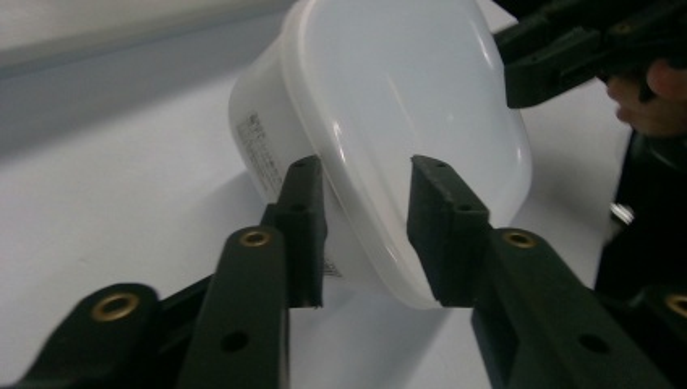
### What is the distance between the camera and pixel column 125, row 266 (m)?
0.14 m

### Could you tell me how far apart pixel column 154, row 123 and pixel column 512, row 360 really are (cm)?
18 cm

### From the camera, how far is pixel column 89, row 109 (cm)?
17 cm

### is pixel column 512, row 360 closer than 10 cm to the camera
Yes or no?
Yes

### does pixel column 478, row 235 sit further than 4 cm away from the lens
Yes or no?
Yes

